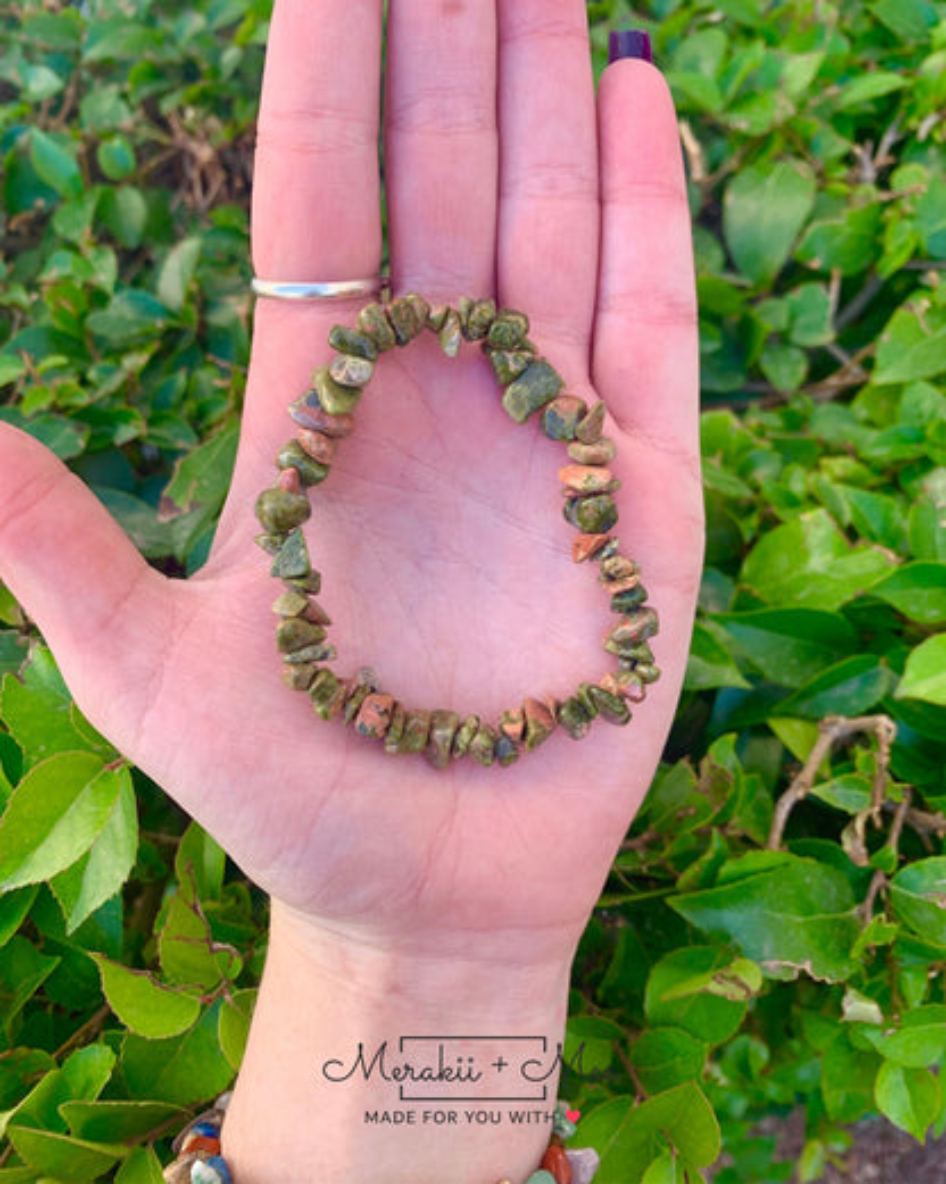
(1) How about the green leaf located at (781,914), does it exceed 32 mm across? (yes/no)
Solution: No
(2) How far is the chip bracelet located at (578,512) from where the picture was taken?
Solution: 270 mm
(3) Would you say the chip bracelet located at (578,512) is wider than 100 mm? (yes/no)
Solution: No
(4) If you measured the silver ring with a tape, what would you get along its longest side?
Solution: 21 mm
